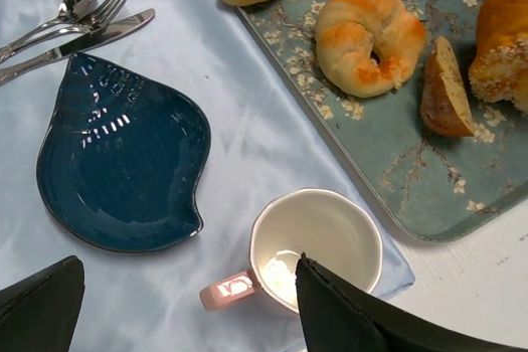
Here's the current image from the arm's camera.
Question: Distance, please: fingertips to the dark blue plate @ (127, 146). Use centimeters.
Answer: Around 24.6 cm to the dark blue plate @ (127, 146).

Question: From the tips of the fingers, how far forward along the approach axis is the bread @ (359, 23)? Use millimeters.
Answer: 298 mm.

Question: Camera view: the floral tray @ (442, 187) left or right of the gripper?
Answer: The answer is right.

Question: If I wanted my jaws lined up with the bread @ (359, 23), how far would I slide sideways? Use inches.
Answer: Should be 5.8 in right.

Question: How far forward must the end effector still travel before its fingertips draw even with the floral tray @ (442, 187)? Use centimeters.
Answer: Approx. 17.9 cm.

